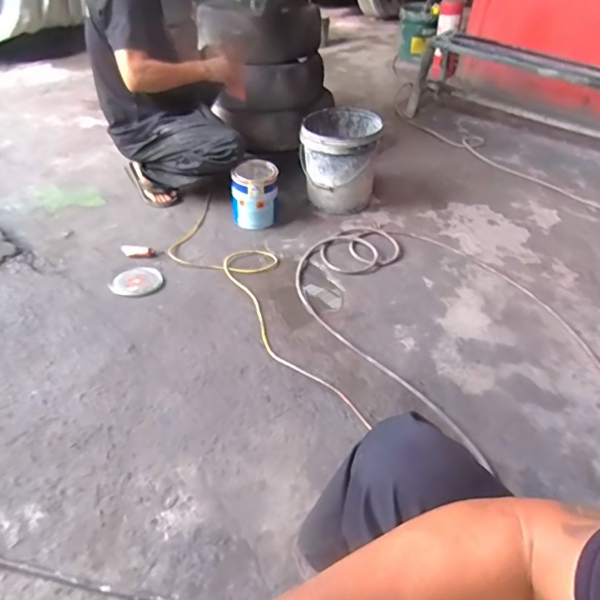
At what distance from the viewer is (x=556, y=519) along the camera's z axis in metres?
0.317

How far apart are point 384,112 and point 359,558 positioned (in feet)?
8.010

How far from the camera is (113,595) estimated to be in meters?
0.763

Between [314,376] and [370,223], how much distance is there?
73.1 cm

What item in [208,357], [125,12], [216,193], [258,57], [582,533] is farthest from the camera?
[258,57]

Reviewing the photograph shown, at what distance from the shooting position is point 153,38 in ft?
5.028

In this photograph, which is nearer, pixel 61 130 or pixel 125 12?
pixel 125 12

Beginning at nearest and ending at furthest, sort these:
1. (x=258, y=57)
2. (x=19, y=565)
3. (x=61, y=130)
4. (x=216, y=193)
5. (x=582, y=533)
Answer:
(x=582, y=533)
(x=19, y=565)
(x=216, y=193)
(x=258, y=57)
(x=61, y=130)

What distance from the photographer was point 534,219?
170.6cm

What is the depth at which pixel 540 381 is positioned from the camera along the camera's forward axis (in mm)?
1169

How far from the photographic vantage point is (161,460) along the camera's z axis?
0.968m

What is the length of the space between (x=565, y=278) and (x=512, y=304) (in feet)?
0.796

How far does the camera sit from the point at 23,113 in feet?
7.709

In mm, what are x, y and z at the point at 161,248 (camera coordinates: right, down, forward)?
(-491, -182, 1606)

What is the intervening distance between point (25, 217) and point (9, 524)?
1164 mm

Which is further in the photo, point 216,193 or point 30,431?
point 216,193

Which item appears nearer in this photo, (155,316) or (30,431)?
(30,431)

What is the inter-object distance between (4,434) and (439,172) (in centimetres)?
178.7

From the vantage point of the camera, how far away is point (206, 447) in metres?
1.004

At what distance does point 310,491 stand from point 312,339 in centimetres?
43.7

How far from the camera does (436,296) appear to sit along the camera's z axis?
4.591ft

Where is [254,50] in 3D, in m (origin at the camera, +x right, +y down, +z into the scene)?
(-0.195, -1.070, 1.941)

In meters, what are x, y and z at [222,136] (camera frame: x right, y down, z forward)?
(-0.265, -0.560, 1.549)
